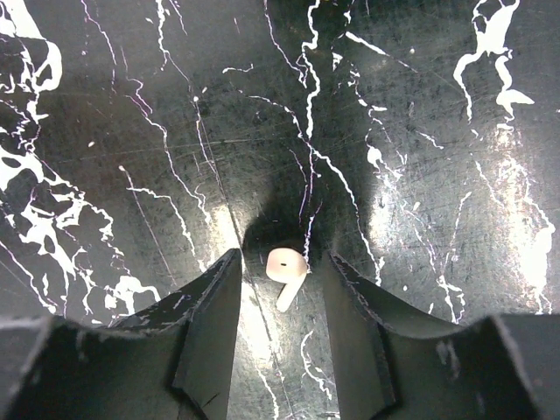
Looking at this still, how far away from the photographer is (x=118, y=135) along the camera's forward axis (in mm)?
154

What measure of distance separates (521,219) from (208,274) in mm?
131

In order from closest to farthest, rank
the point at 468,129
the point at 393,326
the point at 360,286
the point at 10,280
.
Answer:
1. the point at 393,326
2. the point at 360,286
3. the point at 468,129
4. the point at 10,280

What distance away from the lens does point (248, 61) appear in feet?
0.464

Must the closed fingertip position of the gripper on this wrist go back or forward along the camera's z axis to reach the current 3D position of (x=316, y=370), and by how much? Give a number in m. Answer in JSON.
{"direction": "forward", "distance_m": 0.022}

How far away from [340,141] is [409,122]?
0.094 feet

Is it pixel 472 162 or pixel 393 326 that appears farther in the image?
pixel 472 162

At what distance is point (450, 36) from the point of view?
0.132 meters

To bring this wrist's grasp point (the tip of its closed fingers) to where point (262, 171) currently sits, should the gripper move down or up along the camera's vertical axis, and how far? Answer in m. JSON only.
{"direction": "up", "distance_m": 0.038}

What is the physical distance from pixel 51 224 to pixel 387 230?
162 mm

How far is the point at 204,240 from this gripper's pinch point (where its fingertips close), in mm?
38

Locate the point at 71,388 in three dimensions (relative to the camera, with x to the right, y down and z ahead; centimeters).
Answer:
(-2.4, 2.0, 3.8)

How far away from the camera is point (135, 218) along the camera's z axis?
163mm

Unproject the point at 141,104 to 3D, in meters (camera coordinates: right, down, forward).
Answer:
(-0.063, -0.048, 0.150)

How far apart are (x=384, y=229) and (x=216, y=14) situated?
115 mm

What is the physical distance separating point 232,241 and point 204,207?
0.020m

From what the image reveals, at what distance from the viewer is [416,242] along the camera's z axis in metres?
0.152

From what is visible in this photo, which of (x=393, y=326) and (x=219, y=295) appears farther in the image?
(x=219, y=295)

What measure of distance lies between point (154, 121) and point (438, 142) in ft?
0.401

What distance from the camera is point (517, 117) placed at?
0.136 m

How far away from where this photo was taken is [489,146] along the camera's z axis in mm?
139

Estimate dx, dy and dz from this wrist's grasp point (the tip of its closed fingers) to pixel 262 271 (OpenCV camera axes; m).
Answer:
(-0.008, 0.008, 0.013)

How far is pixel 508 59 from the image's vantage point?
13.1 cm

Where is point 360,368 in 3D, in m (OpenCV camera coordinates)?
(0.017, 0.034, 0.075)

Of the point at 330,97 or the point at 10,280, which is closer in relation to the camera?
the point at 330,97

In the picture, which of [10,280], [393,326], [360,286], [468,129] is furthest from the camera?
[10,280]

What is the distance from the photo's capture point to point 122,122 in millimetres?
153
